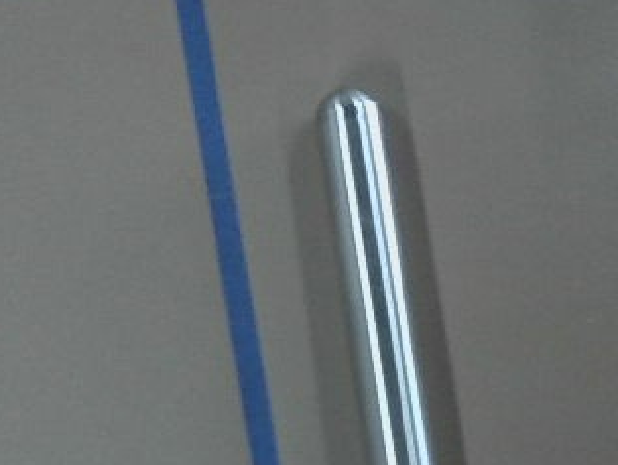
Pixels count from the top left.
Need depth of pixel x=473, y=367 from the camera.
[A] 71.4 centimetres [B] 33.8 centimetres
[B] 33.8 centimetres

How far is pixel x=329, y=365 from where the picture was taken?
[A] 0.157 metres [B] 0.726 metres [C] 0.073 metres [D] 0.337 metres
[D] 0.337 metres

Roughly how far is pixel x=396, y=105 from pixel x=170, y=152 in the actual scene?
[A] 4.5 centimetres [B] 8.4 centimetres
[B] 8.4 centimetres

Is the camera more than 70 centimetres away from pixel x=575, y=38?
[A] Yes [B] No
[B] No

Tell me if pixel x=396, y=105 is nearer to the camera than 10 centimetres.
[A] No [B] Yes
[A] No

